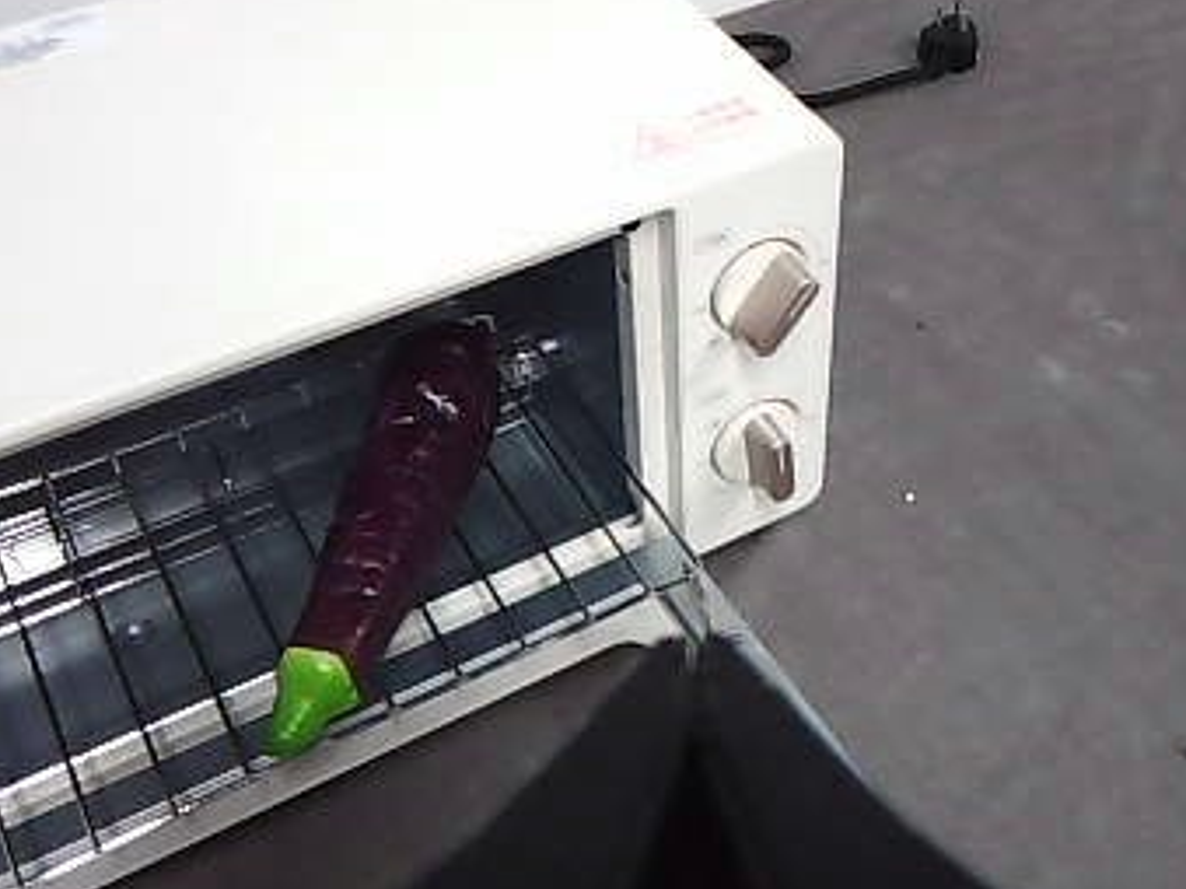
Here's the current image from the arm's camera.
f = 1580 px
[request] In the real world, how long is the eggplant? Measure in centimeters. Answer in JSON.
[reply] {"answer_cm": 15.4}
[request] What does the eggplant measure across? Measure in centimeters. Answer in JSON.
[reply] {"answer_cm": 3.5}
[request] Depth to the eggplant, please. Measure in centimeters. Answer in JSON.
[reply] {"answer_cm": 52.9}
